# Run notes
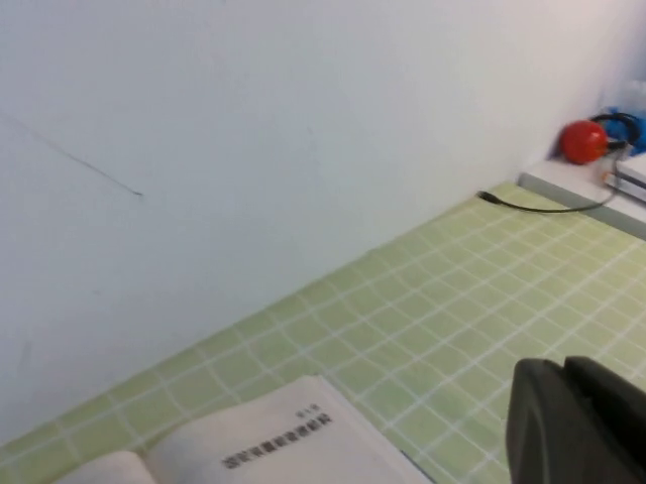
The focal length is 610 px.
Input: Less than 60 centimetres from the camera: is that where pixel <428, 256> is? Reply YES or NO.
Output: NO
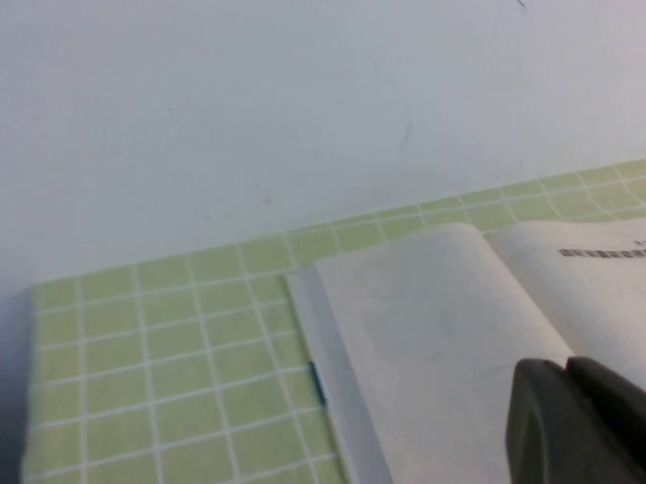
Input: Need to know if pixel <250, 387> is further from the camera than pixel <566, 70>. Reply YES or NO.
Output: NO
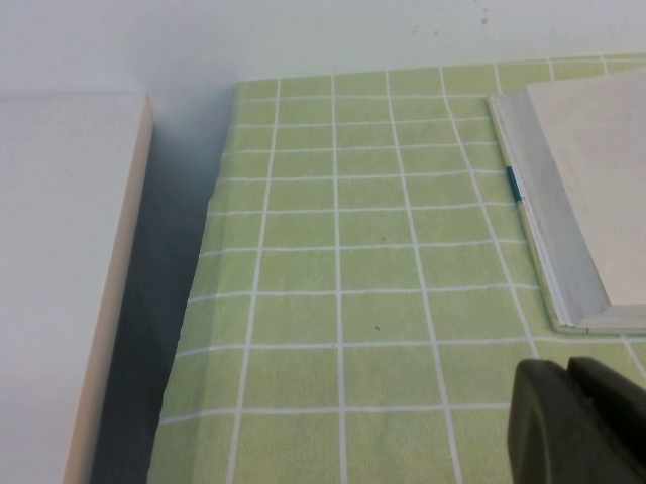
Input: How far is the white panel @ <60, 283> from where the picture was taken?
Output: Measured from the camera, the white panel @ <60, 283> is 36.8 centimetres away.
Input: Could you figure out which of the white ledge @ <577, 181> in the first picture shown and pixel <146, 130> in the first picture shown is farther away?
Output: From the camera's viewpoint, the farther of the white ledge @ <577, 181> in the first picture shown and pixel <146, 130> in the first picture shown is the white ledge @ <577, 181> in the first picture shown.
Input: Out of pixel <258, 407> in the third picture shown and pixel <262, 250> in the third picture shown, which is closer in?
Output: Depth-wise, of pixel <258, 407> in the third picture shown and pixel <262, 250> in the third picture shown, the nearer is pixel <258, 407> in the third picture shown.
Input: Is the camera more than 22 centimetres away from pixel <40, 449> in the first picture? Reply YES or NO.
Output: YES
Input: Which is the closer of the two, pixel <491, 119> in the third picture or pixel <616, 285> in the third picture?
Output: In the depth comparison of pixel <491, 119> in the third picture and pixel <616, 285> in the third picture, the closer one is pixel <616, 285> in the third picture.
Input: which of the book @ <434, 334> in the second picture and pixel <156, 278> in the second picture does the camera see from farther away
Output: Measured from the camera, the farther of the book @ <434, 334> in the second picture and pixel <156, 278> in the second picture is pixel <156, 278> in the second picture.
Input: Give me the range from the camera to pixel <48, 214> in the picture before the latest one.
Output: Looking through the camera, pixel <48, 214> in the picture before the latest one is about 51.9 centimetres away.
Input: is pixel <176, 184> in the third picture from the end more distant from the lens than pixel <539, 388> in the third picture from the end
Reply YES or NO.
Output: YES
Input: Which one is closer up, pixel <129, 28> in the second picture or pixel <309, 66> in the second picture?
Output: Between pixel <129, 28> in the second picture and pixel <309, 66> in the second picture, the one that comes first in depth is pixel <129, 28> in the second picture.
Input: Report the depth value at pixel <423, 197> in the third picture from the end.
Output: The distance from the camera to pixel <423, 197> in the third picture from the end comes out to 85.9 centimetres.
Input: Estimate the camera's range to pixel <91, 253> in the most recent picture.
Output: Relative to the camera, pixel <91, 253> in the most recent picture sits at a depth of 39.1 centimetres.
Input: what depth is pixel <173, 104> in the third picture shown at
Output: The camera is separated from pixel <173, 104> in the third picture shown by 58.4 centimetres.
